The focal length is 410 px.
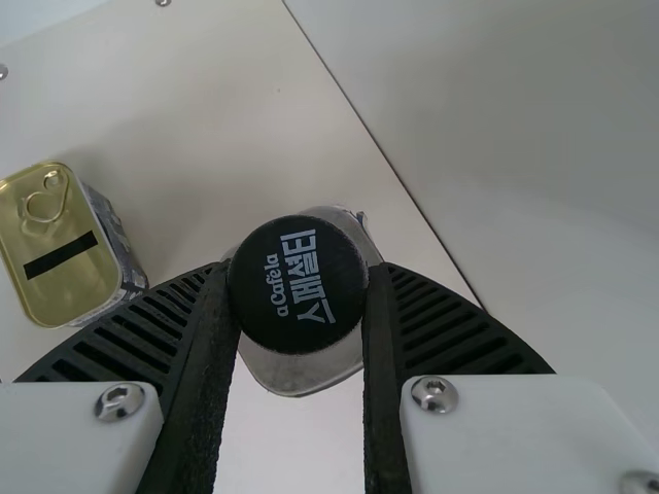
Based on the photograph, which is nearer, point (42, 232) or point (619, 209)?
point (42, 232)

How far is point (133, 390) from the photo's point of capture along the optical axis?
0.063m

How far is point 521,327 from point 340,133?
0.186m

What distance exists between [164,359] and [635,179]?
0.343m

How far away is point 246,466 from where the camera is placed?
0.248 meters

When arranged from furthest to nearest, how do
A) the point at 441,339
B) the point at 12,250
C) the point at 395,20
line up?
the point at 395,20, the point at 12,250, the point at 441,339

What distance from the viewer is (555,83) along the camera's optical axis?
311mm

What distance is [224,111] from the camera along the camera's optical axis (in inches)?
11.93

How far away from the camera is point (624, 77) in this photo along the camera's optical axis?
313mm

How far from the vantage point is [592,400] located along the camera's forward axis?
0.062 meters

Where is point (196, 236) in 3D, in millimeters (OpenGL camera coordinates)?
(-93, 7, -281)

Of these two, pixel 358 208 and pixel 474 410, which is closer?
pixel 474 410

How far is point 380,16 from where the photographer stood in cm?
32.3

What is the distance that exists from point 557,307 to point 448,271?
77 mm

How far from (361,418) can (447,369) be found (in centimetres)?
19.8

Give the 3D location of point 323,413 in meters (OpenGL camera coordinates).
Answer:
(-0.004, -0.106, -0.256)

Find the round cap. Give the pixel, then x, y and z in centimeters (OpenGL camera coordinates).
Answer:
(299, 284), at (-0.8, -1.0, -10.6)

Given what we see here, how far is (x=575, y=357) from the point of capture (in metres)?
0.265
